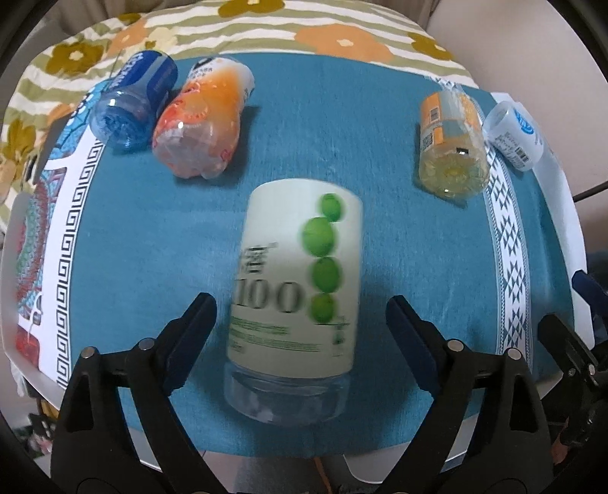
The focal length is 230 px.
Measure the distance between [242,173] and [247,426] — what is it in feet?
0.600

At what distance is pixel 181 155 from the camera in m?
0.130

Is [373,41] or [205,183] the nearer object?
[205,183]

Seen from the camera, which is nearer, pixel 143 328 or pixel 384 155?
pixel 143 328

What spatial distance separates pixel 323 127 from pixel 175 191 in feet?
0.433

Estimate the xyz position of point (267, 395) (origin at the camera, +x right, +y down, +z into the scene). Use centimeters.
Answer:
(-1.4, 6.7, 7.9)

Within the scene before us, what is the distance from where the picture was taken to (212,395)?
0.120 m

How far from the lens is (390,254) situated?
15.8cm

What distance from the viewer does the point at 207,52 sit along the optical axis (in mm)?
485

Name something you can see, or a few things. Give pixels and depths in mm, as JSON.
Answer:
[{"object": "teal cloth", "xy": [323, 152], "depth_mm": 178}]

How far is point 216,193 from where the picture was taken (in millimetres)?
161

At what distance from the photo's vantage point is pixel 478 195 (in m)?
0.183

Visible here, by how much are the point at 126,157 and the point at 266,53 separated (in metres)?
0.199

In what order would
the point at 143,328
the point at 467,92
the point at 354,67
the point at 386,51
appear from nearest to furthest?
the point at 143,328 → the point at 354,67 → the point at 467,92 → the point at 386,51

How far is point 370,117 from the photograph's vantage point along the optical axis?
195 mm

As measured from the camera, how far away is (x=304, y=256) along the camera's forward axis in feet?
0.306

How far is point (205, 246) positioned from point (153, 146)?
78 mm

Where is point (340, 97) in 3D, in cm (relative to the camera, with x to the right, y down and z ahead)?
(3.7, -13.2, 20.0)
